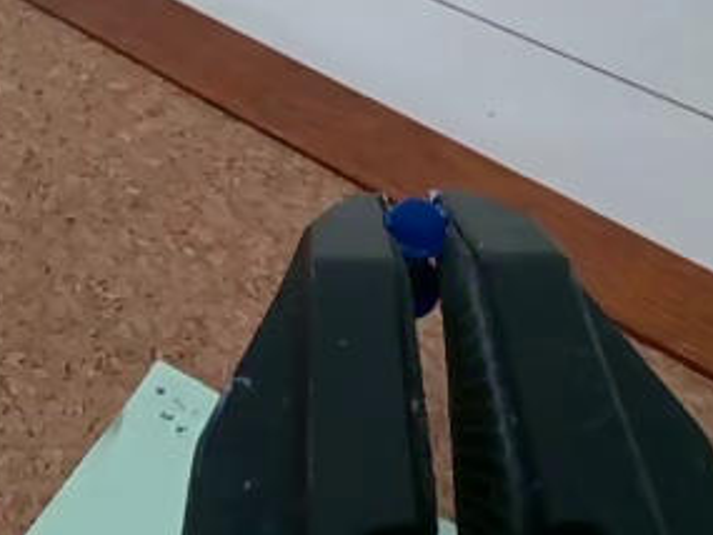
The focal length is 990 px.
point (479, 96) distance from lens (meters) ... 0.19
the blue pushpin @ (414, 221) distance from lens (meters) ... 0.09
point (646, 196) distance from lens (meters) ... 0.18
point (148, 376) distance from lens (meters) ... 0.15
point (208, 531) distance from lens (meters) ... 0.06
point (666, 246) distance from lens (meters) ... 0.16
